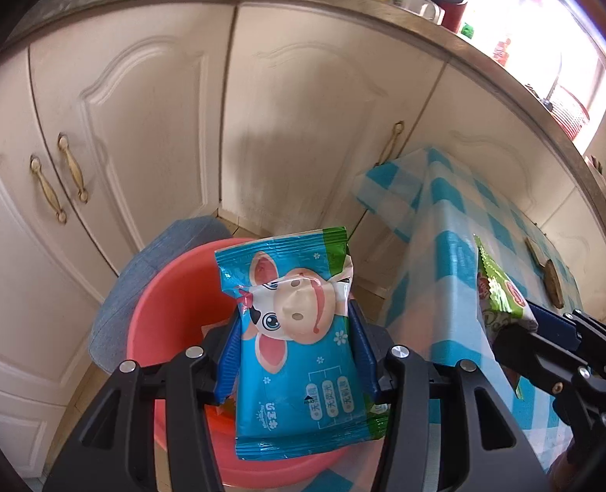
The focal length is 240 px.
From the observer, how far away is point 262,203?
682 mm

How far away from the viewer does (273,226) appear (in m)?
0.74

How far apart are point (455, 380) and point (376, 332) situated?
1.56 inches

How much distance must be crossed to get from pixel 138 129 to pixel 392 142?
0.47m

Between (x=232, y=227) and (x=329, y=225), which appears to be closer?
(x=329, y=225)

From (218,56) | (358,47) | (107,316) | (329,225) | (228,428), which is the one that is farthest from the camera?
(329,225)

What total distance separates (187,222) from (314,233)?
0.619ft

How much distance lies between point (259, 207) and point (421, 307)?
0.59 m

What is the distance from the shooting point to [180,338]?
0.24 metres

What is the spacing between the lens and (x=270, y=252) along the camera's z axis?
13.0 cm

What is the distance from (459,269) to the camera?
0.17 m

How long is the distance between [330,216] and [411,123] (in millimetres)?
317

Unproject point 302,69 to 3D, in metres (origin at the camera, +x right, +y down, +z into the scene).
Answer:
(0.001, -0.342, 0.370)

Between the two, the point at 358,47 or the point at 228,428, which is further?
the point at 358,47

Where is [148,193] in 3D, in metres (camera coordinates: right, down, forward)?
(-0.323, -0.112, 0.415)

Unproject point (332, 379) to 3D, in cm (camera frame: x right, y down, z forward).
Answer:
(1.3, 5.7, 9.1)

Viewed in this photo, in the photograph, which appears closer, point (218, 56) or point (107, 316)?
point (107, 316)

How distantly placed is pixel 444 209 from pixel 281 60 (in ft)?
1.34

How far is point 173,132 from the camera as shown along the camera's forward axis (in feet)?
1.30

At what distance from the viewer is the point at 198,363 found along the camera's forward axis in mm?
70

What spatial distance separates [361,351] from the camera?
0.09 metres

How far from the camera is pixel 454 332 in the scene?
0.13 metres

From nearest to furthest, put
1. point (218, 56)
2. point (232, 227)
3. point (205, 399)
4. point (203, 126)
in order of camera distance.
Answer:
point (205, 399), point (218, 56), point (203, 126), point (232, 227)
